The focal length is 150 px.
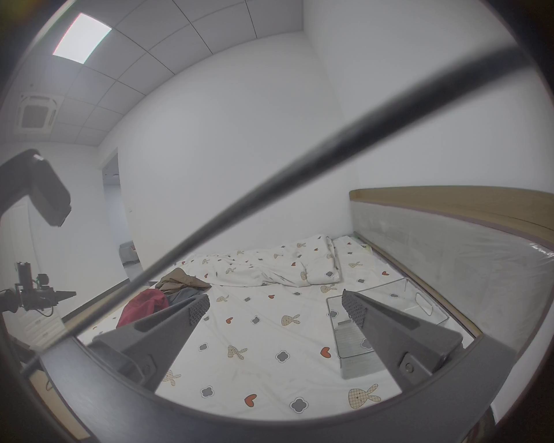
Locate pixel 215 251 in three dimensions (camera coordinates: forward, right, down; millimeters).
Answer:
(1531, -662, 320)

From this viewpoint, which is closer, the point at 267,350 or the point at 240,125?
the point at 267,350

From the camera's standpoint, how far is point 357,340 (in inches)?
14.92

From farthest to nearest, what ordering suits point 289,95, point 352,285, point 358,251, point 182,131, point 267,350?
point 182,131 > point 289,95 > point 358,251 > point 352,285 > point 267,350

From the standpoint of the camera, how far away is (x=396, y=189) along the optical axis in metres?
0.679

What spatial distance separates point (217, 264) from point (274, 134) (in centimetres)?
127.9

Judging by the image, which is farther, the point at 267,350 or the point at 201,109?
the point at 201,109

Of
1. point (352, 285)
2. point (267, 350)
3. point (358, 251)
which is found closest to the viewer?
point (267, 350)

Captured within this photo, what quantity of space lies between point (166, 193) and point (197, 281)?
48.10 inches

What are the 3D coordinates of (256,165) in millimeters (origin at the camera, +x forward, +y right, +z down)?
(1347, -191, -527)

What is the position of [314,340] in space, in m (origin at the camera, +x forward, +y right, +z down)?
(0.435, 0.132, 0.419)

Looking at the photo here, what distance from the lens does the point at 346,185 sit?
1.317 meters

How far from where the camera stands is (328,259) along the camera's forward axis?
87.8cm

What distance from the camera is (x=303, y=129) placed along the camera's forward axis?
1252mm

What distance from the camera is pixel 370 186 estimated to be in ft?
3.624

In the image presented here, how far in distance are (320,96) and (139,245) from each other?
300.1cm

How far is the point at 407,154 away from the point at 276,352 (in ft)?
3.586

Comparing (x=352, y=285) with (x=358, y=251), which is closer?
(x=352, y=285)

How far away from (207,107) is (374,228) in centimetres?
193.5

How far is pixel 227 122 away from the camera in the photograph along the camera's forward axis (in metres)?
1.294

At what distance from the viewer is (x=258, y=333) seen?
52.1 centimetres

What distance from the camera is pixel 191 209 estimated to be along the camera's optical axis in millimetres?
1504

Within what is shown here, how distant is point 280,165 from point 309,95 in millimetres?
790
